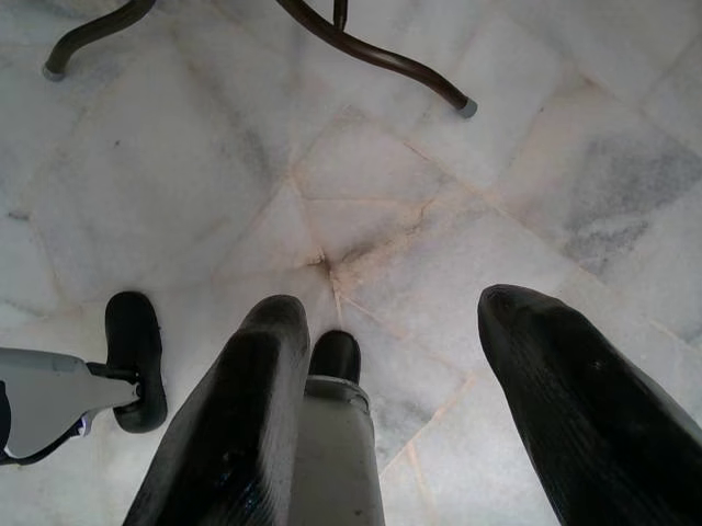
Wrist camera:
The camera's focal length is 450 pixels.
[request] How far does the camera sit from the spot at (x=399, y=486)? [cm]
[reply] 62.9 cm
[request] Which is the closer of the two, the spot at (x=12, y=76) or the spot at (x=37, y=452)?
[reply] the spot at (x=37, y=452)
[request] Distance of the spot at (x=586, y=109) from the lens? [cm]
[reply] 68.4 cm
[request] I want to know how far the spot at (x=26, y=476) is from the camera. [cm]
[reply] 63.7 cm
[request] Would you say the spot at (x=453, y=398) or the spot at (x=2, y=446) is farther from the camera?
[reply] the spot at (x=453, y=398)
